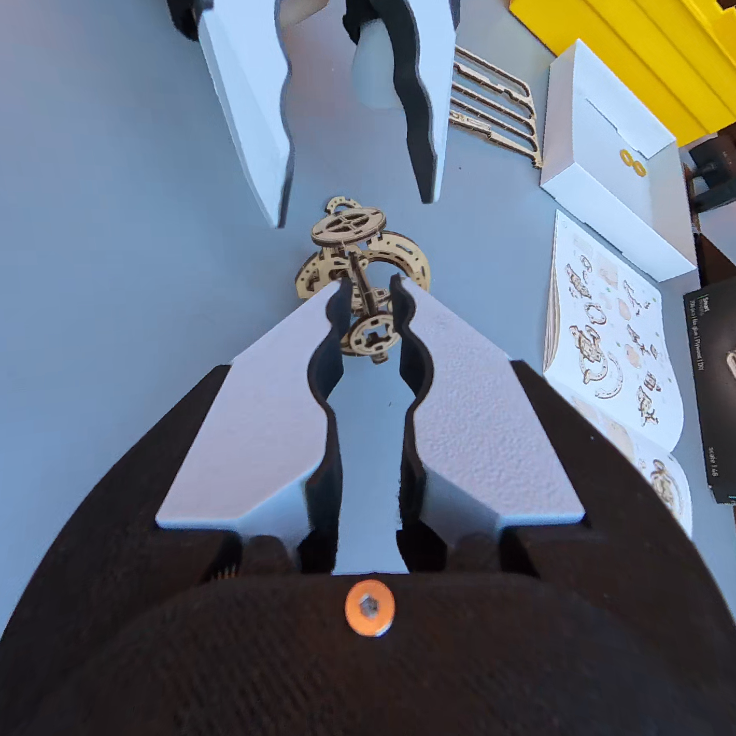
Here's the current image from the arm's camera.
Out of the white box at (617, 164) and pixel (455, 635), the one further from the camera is the white box at (617, 164).
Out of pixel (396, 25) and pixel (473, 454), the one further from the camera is pixel (396, 25).
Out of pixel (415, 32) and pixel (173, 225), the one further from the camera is pixel (173, 225).
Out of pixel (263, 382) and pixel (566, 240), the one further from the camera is pixel (566, 240).
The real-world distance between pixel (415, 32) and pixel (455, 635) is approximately 7.0 inches.
